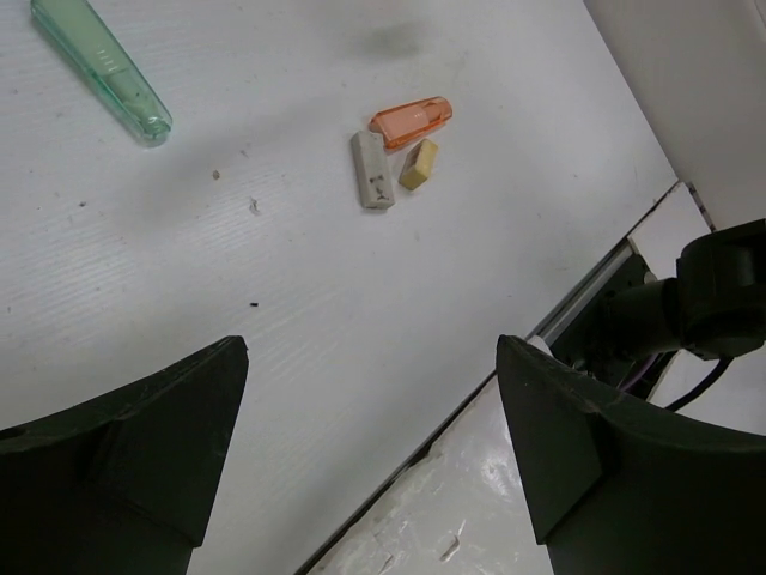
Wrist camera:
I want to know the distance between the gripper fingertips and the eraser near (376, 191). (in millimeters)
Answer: 191 mm
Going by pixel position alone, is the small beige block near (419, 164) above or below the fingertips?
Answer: above
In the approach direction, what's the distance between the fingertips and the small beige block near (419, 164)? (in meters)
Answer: 0.200 m
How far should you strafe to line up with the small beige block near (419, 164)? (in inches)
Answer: 1.2 in right
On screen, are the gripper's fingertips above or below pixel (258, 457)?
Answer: above
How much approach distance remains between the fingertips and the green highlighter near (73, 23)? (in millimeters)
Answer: 175 mm
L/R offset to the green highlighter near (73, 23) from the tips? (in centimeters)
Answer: 15.3 cm left
